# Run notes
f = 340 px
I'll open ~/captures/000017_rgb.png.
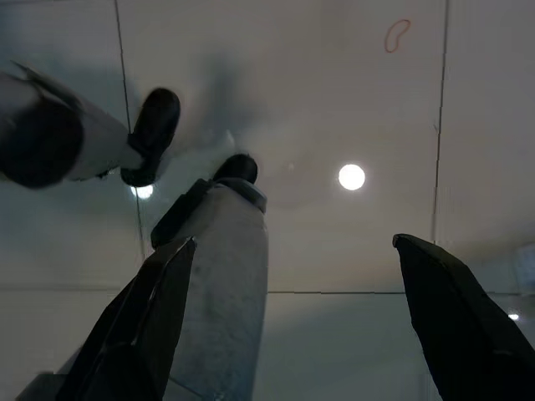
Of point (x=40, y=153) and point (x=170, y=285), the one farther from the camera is point (x=40, y=153).
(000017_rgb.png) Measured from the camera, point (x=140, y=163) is 57.4 centimetres away.
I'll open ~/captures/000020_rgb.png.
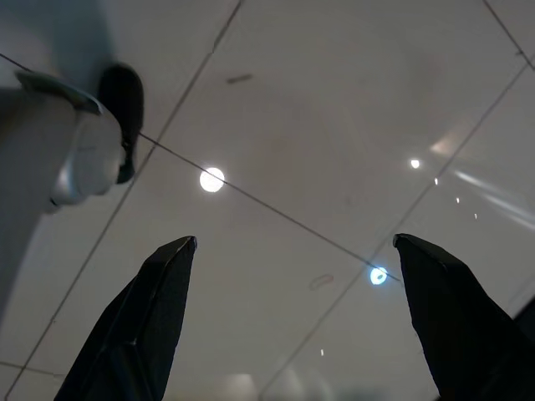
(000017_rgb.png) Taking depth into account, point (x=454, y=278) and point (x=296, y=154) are 53.4 centimetres apart.
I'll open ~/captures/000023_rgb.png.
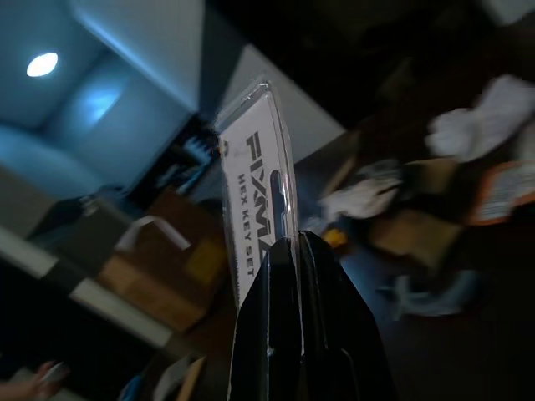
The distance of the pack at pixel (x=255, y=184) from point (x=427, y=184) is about 25.2 centimetres.
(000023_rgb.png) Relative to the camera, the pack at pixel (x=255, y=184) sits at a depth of 14.0 centimetres.
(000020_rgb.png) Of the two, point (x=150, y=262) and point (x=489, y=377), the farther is point (x=150, y=262).
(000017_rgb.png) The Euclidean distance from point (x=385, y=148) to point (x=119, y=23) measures 51.5 centimetres.
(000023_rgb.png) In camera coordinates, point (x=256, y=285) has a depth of 8.4 centimetres.
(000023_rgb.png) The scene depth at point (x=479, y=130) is 29.8 centimetres.
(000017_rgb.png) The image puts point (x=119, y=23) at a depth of 58.5 centimetres.
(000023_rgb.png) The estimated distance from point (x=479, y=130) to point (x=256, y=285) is 29.8 centimetres.
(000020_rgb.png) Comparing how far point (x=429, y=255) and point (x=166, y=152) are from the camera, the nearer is point (x=429, y=255).
